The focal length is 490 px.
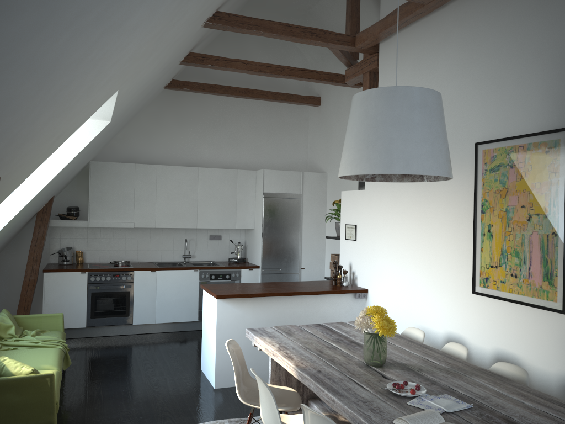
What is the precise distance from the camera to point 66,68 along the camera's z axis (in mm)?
1922

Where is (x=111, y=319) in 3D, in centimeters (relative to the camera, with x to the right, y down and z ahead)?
(-229, 144, 655)

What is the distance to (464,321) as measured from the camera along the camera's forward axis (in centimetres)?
394

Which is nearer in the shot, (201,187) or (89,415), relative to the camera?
(89,415)

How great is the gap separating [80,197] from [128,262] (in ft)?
3.90

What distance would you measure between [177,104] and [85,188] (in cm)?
188

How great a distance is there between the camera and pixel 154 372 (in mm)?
5173

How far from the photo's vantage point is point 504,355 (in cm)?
356

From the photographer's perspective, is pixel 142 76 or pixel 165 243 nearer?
pixel 142 76

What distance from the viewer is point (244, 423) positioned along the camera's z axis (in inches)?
156

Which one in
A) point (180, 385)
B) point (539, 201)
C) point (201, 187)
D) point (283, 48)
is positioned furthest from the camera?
point (283, 48)

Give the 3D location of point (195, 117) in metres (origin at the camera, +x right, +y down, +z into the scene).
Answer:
(-1.37, -1.49, 7.68)

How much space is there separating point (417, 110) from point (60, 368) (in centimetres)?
340

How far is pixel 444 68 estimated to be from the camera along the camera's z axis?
4.24 metres

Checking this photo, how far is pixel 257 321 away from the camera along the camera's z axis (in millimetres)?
4893

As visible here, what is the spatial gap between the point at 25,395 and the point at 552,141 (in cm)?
383

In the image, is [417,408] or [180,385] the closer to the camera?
[417,408]

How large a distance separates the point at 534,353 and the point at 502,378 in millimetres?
610

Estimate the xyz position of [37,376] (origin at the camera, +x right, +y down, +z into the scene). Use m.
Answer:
(-1.62, 1.09, 3.24)

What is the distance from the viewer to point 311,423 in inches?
93.6

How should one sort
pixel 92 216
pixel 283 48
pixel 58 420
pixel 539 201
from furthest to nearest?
pixel 283 48 → pixel 92 216 → pixel 58 420 → pixel 539 201

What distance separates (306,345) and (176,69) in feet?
14.3

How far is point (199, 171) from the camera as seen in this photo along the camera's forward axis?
7251 mm
